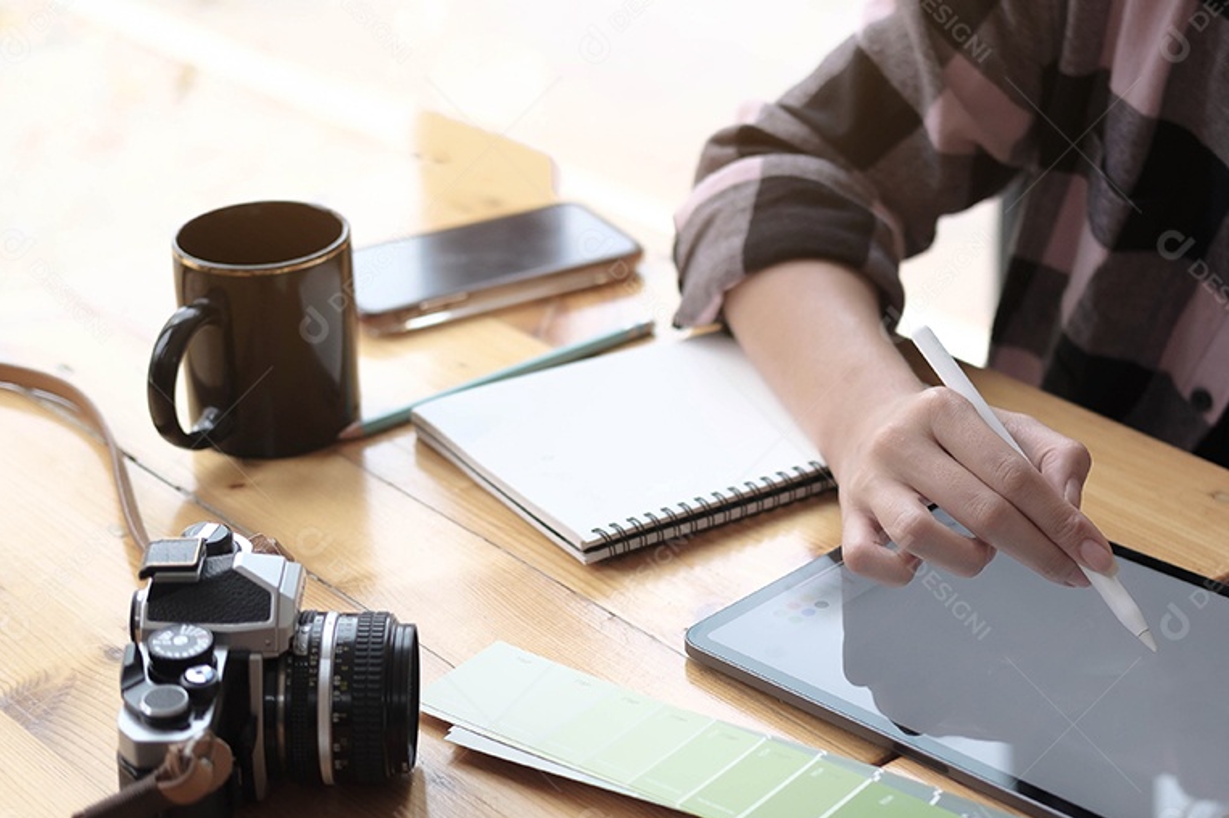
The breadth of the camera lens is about 2.1 in.
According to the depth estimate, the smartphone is 44.9 in from the camera.
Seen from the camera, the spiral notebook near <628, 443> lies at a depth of 38.6 in.
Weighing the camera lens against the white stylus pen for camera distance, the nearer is the camera lens.
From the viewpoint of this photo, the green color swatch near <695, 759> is 31.4 in away.
